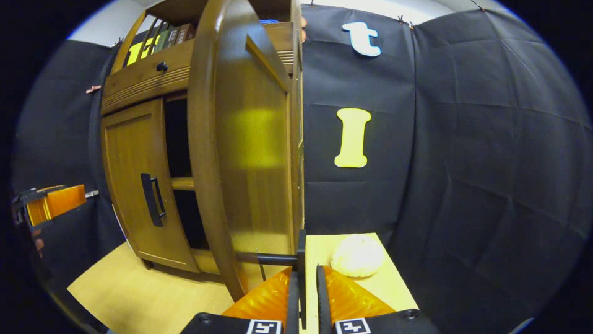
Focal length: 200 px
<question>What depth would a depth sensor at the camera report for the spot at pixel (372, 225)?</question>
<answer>1093 mm.</answer>
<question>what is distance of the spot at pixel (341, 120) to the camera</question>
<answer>929 mm.</answer>
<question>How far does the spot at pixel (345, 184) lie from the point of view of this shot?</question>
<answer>1011 mm.</answer>
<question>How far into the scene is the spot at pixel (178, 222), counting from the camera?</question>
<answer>406 mm.</answer>
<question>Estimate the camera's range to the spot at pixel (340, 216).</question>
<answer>1060 mm.</answer>
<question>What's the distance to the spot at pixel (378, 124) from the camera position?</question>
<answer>944 mm.</answer>
